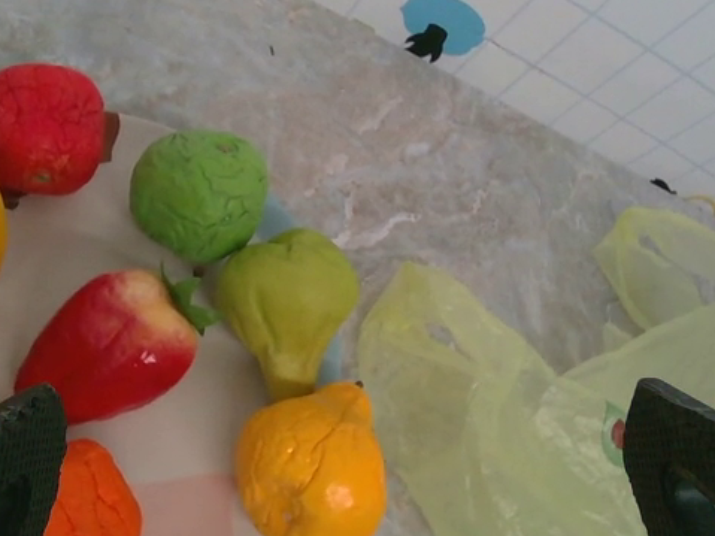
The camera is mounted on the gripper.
**Were the green pear at (287,300) swapped with the red strawberry at (108,345), would the green pear at (287,300) move toward the right side of the frame?**
no

**For a person facing the camera, which one is on their left, the yellow-orange pear at (311,469) or the red strawberry at (108,345)?**
the yellow-orange pear

